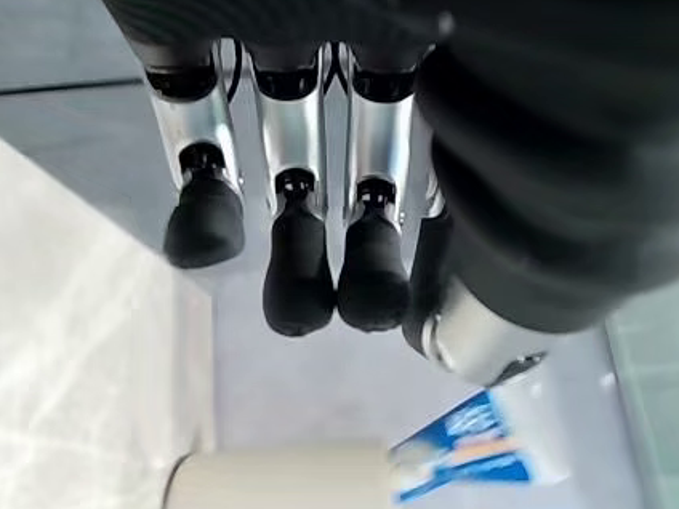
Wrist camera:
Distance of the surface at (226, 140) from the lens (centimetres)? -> 14.5 centimeters
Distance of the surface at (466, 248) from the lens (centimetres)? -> 8.2 centimeters
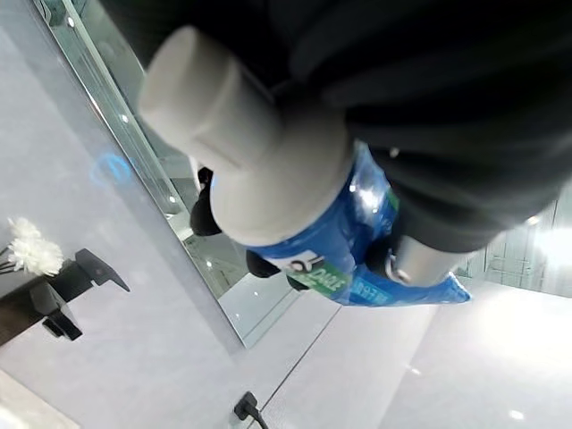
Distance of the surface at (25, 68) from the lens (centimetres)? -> 36.0 centimeters
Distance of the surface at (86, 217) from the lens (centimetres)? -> 43.3 centimeters
